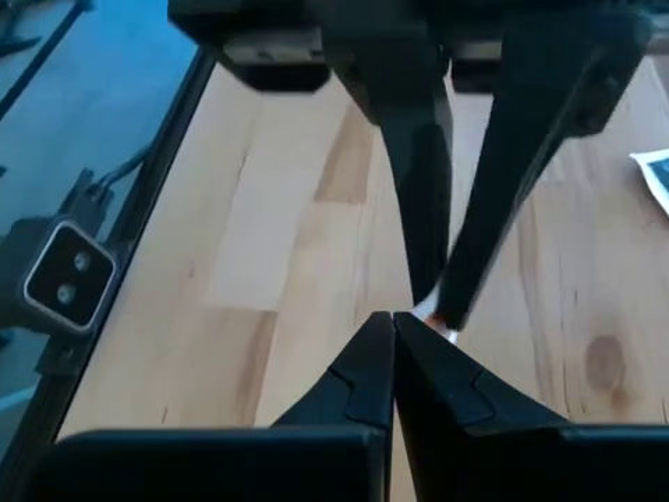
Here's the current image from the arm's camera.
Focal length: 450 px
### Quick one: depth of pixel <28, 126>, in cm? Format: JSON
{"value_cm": 160.6}

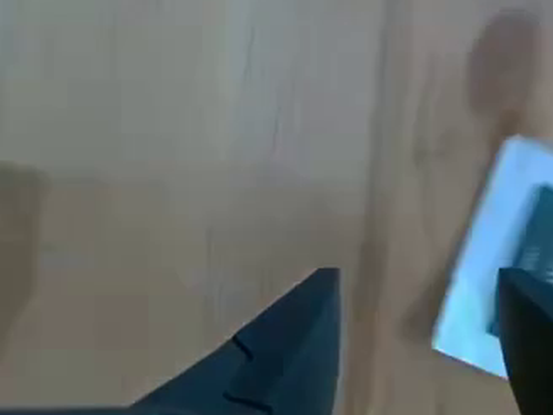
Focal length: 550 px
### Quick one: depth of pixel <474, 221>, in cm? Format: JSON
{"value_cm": 12.2}

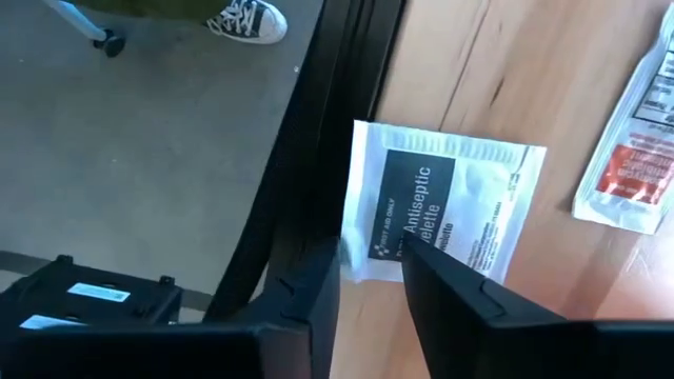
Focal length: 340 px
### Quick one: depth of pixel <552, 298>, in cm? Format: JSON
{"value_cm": 11.1}

